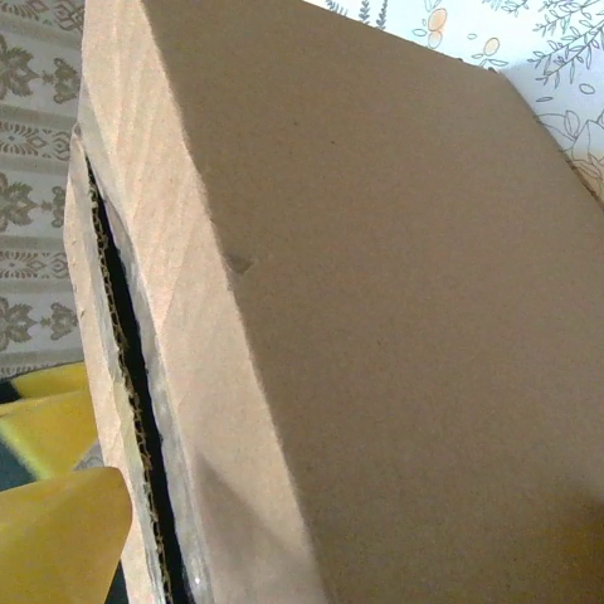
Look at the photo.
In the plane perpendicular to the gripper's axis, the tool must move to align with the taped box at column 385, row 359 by 0.2 centimeters to the right and 2.6 centimeters up.
